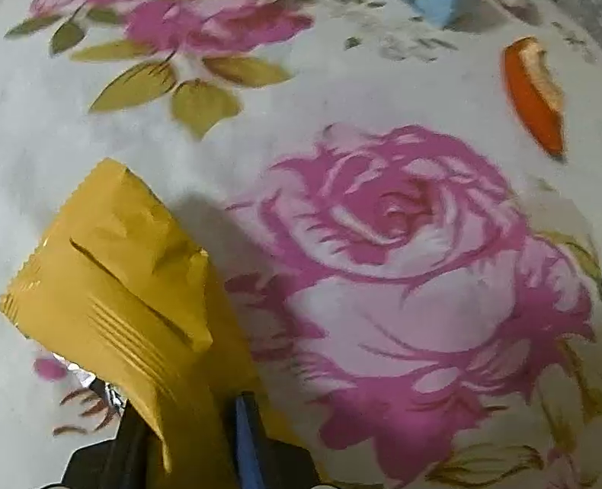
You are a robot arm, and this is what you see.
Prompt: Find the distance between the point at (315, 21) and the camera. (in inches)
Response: 9

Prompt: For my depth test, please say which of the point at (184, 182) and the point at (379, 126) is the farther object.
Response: point at (379, 126)

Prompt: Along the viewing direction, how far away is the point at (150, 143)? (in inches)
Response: 7

